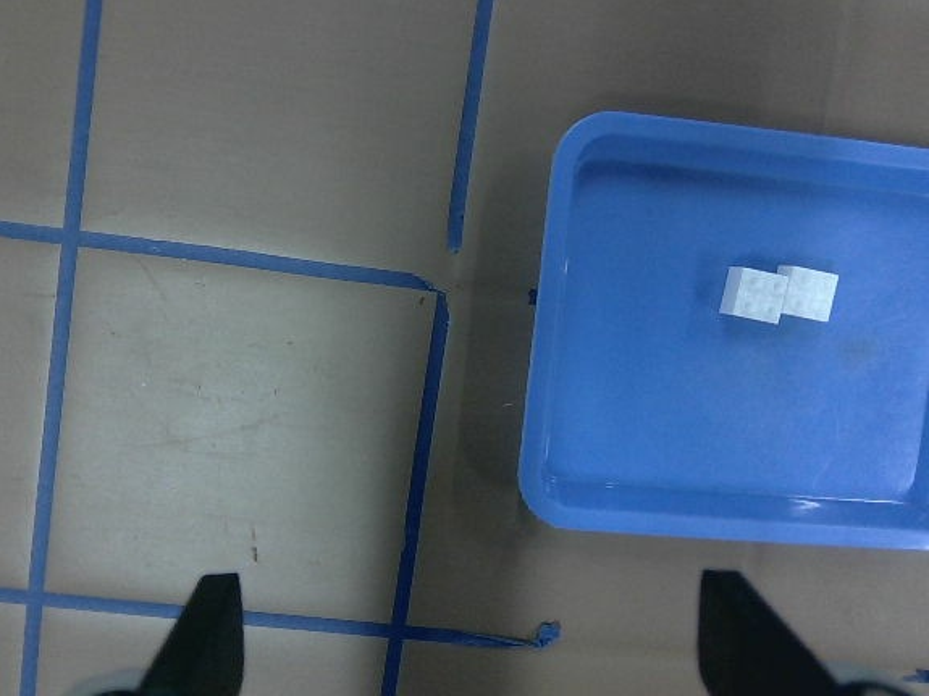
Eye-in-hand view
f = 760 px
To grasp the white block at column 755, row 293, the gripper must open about 35 mm.
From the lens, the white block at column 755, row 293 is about 476 mm away.
